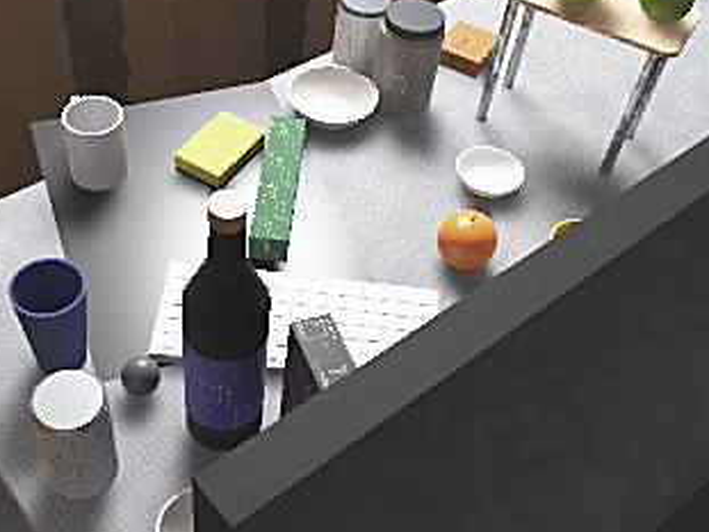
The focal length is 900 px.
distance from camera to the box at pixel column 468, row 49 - 1300 mm.
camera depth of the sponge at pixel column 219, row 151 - 1103 mm.
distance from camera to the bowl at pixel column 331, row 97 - 1234 mm.
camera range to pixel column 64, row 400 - 743 mm.
